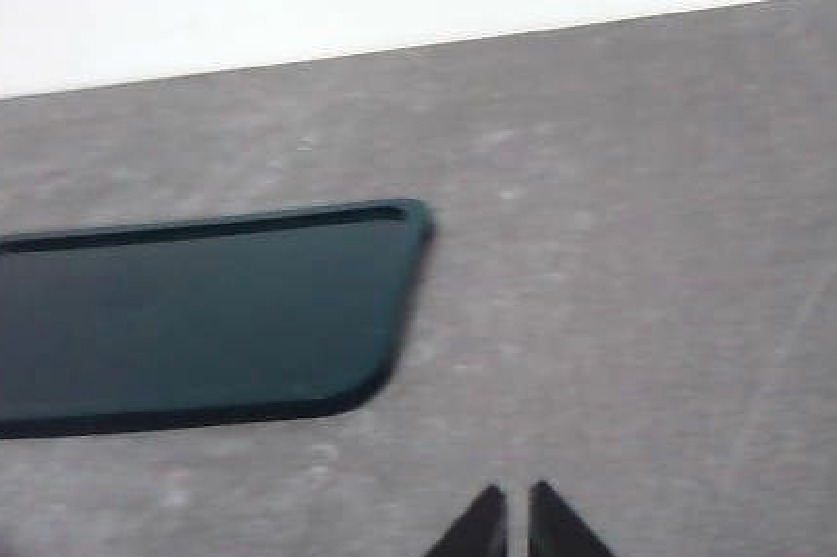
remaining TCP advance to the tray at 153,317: 27.0cm
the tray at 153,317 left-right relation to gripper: left
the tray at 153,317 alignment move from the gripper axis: 16.7cm to the left / 8.0cm down
